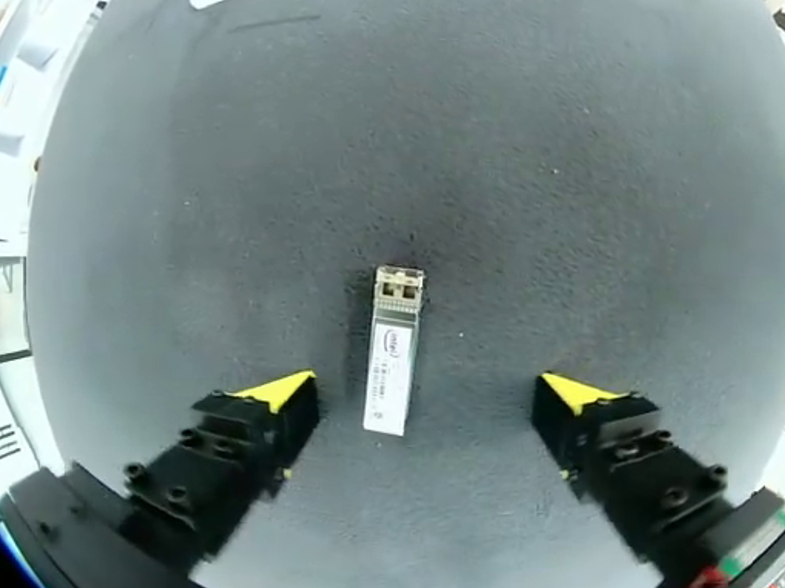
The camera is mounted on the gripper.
[request] How far away does the optical module at <392, 372> sit from the point where this was shot? Answer in a sentence.
[reply] The picture puts the optical module at <392, 372> at a depth of 0.097 meters.
[request] How much jaw opening does the optical module at <392, 372> require? Tell me briefly.
[reply] Measured across, the optical module at <392, 372> comes to 0.014 meters.
[request] distance the optical module at <392, 372> and the tabletop at <564, 131>
Answer in a sentence.
[reply] The Euclidean distance from the optical module at <392, 372> to the tabletop at <564, 131> measures 0.102 meters.
